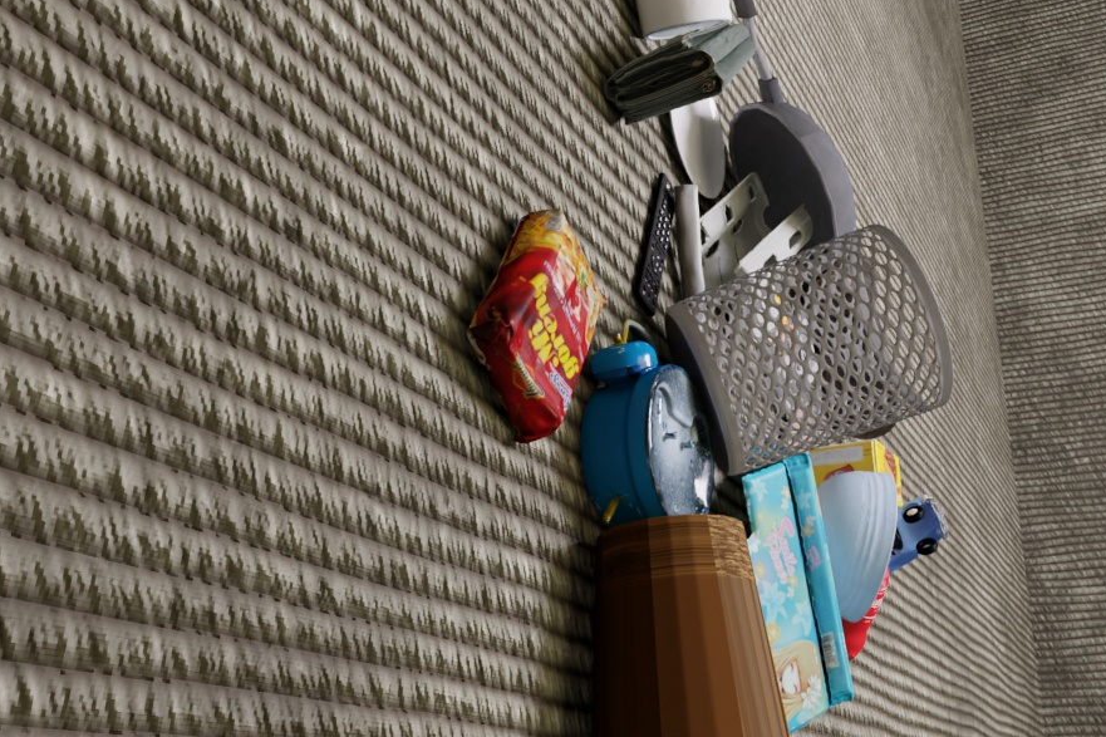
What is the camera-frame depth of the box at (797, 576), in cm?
101.0
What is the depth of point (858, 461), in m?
1.252
